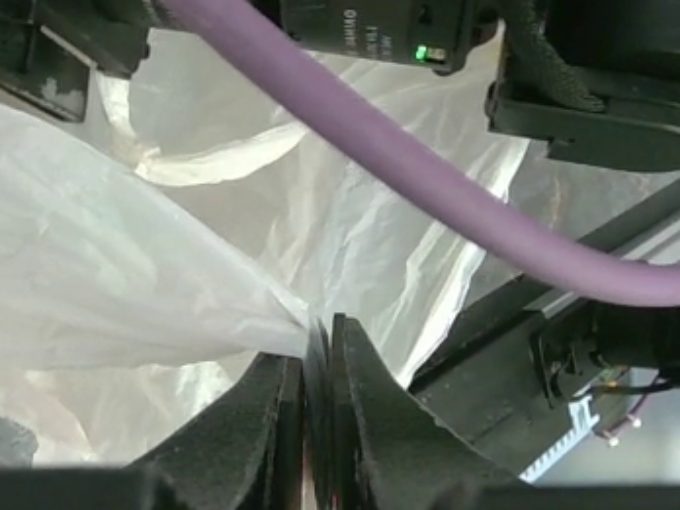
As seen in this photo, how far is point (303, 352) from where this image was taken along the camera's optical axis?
129 mm

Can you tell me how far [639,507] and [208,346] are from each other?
0.11 meters

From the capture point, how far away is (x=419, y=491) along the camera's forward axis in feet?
0.24

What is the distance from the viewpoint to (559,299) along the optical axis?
0.66 metres

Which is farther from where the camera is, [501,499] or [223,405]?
[223,405]

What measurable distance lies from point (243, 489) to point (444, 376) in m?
0.50

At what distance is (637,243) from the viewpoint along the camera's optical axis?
0.77 meters

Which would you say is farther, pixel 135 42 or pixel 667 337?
pixel 667 337

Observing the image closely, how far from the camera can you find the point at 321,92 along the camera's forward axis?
0.09m

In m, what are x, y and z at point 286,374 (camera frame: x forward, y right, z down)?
(0.116, -0.008, 0.018)

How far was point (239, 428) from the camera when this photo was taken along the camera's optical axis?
0.09 m

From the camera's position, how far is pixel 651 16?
0.567 feet

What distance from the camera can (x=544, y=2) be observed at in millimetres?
173

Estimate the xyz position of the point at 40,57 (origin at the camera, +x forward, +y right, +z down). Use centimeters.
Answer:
(22.8, -9.1, -6.0)

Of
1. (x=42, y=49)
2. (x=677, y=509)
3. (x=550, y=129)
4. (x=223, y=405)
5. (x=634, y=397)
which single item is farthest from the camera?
(x=634, y=397)

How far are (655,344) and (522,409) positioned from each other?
12.2 cm

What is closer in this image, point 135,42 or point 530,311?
point 135,42

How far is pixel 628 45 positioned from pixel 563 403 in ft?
1.73

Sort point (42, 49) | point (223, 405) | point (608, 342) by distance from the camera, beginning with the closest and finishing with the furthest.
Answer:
point (223, 405) < point (42, 49) < point (608, 342)

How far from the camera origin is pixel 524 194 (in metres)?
0.63

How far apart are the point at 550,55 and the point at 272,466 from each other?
12.2cm

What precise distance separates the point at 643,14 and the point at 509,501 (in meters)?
0.16

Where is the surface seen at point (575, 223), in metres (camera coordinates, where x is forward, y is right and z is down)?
(0.683, 0.209, -0.028)
